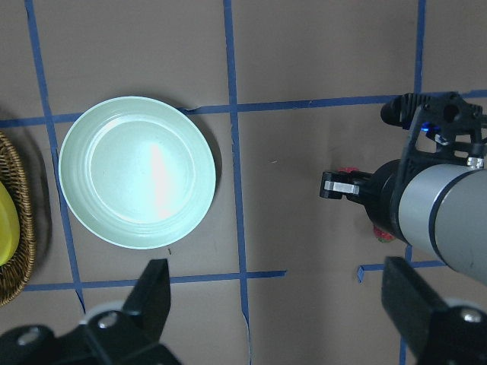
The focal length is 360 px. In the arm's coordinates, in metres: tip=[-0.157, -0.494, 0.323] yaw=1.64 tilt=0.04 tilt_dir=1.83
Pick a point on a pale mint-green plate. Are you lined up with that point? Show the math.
Pale mint-green plate: at (138, 178)
Going straight down, the gripper lands at: (254, 162)
Gap right in the image ≈ -0.155 m
Gap up in the image ≈ -0.017 m
Image right, in the arm's axes = (cos(yaw), sin(yaw)) = (cos(1.64), sin(1.64)) = (-0.069, 0.998)
Image up, in the arm's axes = (-sin(yaw), cos(yaw)) = (-0.998, -0.069)
Move = gap right × image right + gap up × image up = -0.155 × (-0.069, 0.998) + (-0.017) × (-0.998, -0.069) = (0.028, -0.154) m
Target = tip + move = (-0.157, -0.494) + (0.028, -0.154) = (-0.129, -0.648) m
Distance to move = √(0.028² + (-0.154)²) = 0.157 m
Lined up (within 0.02 m)? 0.157 ≥ 0.02, so no
